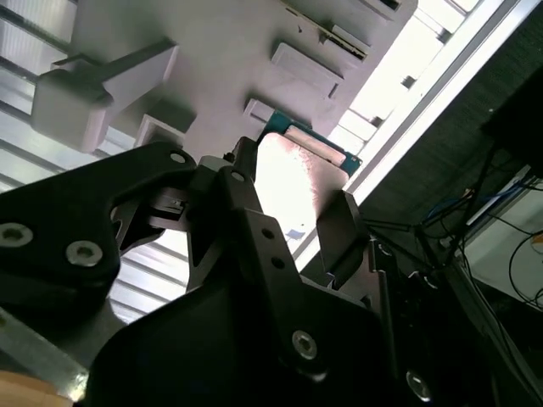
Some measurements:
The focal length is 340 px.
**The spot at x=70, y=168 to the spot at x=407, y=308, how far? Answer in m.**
0.338

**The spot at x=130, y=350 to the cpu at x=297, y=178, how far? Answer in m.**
0.111

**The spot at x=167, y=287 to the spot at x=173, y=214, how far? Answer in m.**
0.332

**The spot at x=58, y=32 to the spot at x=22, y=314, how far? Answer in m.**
0.281

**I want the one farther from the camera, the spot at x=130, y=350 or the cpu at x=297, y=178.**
cpu at x=297, y=178

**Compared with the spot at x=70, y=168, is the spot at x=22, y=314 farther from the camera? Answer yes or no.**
No

